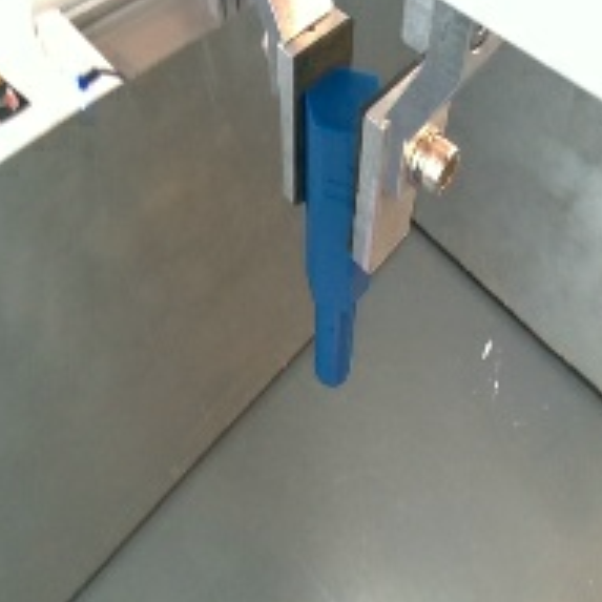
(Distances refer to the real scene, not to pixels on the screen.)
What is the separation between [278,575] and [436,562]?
0.382 ft

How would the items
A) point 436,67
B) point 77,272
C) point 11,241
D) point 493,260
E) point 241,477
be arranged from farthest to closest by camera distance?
point 493,260
point 241,477
point 77,272
point 11,241
point 436,67

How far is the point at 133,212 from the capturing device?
13.79 inches

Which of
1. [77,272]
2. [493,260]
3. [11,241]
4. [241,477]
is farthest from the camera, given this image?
[493,260]

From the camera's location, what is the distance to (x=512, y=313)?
18.24 inches

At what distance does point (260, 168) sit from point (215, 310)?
9.4cm

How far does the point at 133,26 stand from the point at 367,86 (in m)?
0.733

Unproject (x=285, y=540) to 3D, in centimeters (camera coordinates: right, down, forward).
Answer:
(-1.2, 13.4, 36.7)

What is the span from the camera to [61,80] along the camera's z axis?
1.456 feet

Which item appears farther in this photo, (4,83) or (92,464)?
(4,83)

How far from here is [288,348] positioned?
1.400 feet

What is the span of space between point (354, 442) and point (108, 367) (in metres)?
0.194

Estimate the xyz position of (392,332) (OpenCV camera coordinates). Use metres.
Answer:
(0.084, 0.022, 0.452)

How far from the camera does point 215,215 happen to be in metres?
0.385

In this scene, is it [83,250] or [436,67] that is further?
[83,250]

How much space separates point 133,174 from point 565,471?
37.7 cm

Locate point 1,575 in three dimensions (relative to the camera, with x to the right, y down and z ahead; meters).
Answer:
(-0.191, 0.131, 0.314)

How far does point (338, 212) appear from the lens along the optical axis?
141 millimetres

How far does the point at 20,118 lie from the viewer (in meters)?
0.415

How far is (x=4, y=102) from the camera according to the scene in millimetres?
404

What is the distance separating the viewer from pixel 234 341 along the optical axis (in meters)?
0.398

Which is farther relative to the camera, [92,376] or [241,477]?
[241,477]

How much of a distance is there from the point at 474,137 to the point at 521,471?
23.4 centimetres
